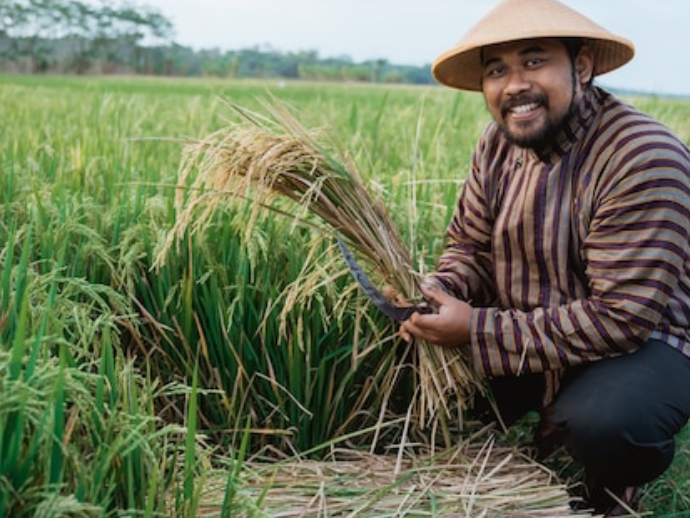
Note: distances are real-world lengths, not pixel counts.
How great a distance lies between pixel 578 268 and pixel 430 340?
398mm

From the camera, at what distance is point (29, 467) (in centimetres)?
113

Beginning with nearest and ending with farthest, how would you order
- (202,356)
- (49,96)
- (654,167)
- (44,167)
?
(654,167) → (202,356) → (44,167) → (49,96)

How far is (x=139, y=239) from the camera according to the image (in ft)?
7.38

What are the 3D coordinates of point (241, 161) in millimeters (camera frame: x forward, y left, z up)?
(1970, 239, 226)

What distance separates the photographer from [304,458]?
2.19m

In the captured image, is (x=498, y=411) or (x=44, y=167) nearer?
(x=498, y=411)

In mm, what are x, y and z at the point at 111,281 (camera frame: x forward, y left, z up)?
(2266, 614, -59)

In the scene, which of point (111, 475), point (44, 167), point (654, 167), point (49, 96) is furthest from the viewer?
point (49, 96)

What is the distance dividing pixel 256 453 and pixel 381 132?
2465 millimetres

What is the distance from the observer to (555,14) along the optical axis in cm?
191

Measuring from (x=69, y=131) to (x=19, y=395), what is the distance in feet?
11.2

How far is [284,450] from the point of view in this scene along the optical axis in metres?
2.26

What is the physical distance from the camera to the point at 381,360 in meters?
2.29

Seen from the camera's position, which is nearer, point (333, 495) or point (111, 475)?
point (111, 475)

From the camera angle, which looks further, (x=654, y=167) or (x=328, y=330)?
(x=328, y=330)

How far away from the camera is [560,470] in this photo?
7.20 ft

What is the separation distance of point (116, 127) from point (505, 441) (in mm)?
2721

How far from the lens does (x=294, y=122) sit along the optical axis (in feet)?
6.69

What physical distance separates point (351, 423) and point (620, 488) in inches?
27.8

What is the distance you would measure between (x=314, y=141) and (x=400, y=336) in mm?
554

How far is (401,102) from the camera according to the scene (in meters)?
8.52

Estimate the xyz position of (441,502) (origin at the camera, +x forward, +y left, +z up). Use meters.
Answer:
(1.84, -0.21, -0.52)
